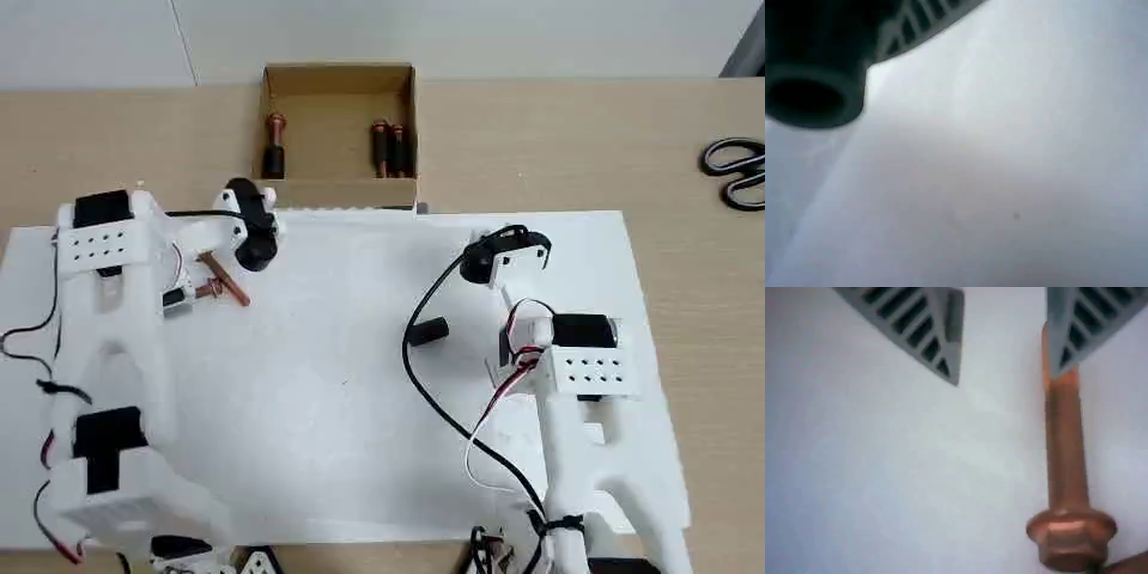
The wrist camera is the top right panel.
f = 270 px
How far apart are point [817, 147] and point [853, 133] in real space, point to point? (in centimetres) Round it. 2 centimetres
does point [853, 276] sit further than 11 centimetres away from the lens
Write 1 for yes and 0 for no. 1
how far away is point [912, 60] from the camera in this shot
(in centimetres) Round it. I'd estimate 14 centimetres.
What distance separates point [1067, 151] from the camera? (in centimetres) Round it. 16 centimetres from the camera.
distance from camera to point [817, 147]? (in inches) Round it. It's about 6 inches away.
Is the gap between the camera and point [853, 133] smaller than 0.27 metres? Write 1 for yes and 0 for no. 1
